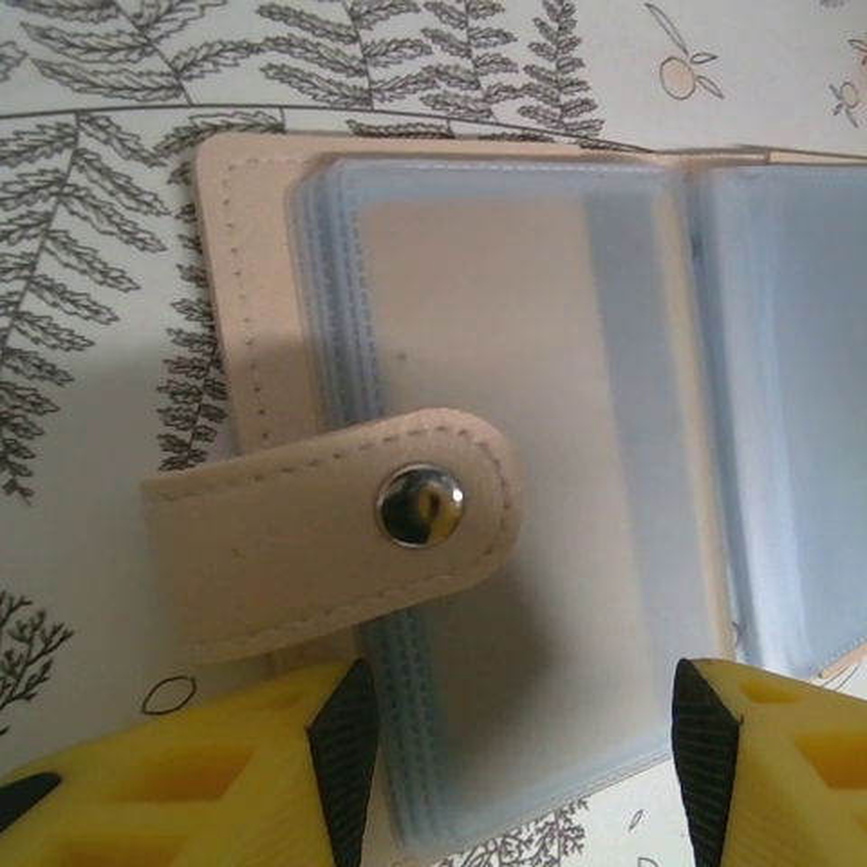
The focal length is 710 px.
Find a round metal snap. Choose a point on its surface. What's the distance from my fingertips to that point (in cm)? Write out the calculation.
Where the fingertips would meet: at (525, 692), depth: about 9.4 cm
Round metal snap: at (419, 501), depth: about 8.2 cm
Ahead = object depth - fingertip depth = 8.2 - 9.4 = -1.2 cm
Right of the fingertips: about -1.3 cm
Down from the fingertips: about -2.7 cm
Distance = sqrt(ahead^2 + right^2 + down^2) = sqrt((-1.2)^2 + (-1.3)^2 + (-2.7)^2) = 3.2 cm
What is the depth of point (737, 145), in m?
0.138
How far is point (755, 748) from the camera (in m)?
0.066
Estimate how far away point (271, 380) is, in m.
0.091
